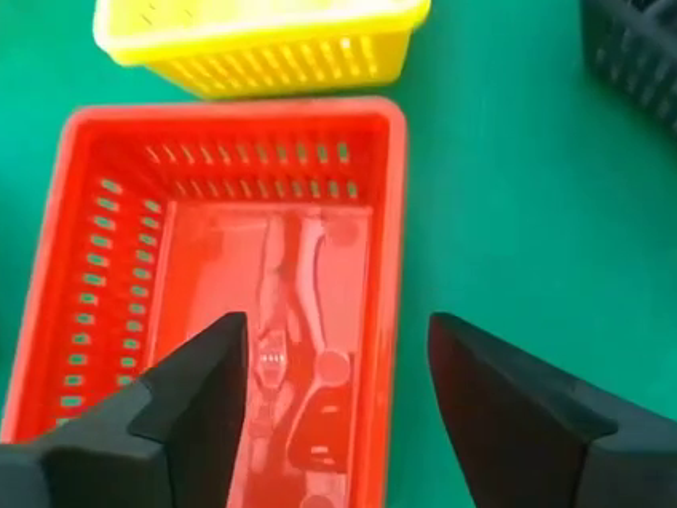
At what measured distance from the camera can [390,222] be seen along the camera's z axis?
0.160 meters

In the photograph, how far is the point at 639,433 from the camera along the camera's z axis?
0.061 meters

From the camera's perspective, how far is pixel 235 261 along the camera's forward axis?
8.58 inches

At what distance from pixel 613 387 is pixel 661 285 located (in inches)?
1.63

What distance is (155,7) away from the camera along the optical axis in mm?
203

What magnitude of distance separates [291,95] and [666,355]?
0.178m

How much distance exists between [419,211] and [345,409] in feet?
0.280

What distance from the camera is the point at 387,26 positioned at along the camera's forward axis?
171 mm

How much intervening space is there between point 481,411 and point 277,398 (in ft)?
0.439

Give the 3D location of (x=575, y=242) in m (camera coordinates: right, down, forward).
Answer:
(0.090, -0.005, 0.207)

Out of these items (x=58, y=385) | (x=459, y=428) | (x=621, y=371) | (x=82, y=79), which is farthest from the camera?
(x=82, y=79)

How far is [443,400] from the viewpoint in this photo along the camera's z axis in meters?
0.098

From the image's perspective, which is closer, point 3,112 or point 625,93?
point 625,93

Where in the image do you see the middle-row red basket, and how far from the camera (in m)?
[222,262], 0.219 m

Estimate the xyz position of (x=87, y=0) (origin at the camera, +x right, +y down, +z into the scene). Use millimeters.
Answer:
(-138, -139, 269)

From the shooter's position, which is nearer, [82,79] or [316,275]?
[316,275]

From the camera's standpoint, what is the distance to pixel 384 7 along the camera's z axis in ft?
0.551

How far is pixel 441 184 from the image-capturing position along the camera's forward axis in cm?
22.0
